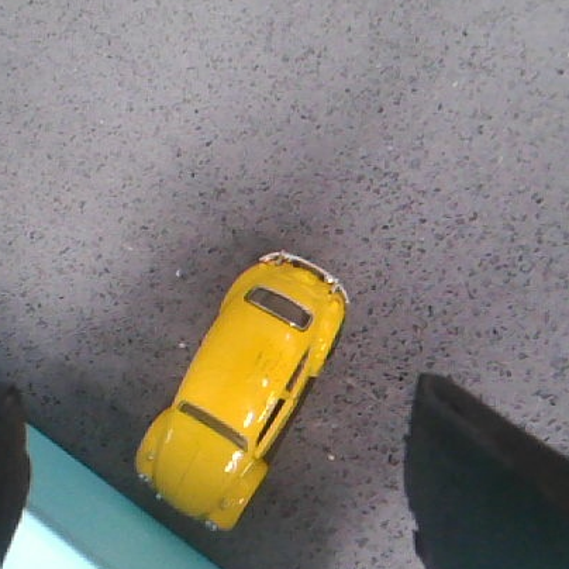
Along the direction of approach, how far does the yellow beetle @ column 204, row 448 lie ahead of the tips (inches)? Roughly is fine. Spell it out.
Five inches.
